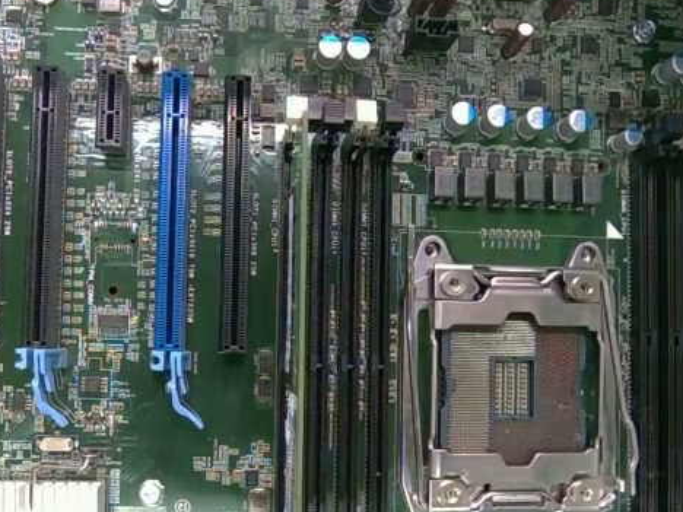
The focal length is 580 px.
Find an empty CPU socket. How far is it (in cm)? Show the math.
Position in the image: (515, 388)
Edge pixels: (516, 268), (519, 511)
Apparent span = √((519 − 516)² + (511 − 268)²) = 243 px
Physical span ≈ 8.3 cm
Depth = focal length × physical span ÷ apparent span = 580 × 8.3 ÷ 243 = 19.8 cm
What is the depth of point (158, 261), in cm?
18.6
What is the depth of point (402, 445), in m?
0.19
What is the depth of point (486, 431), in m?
0.20
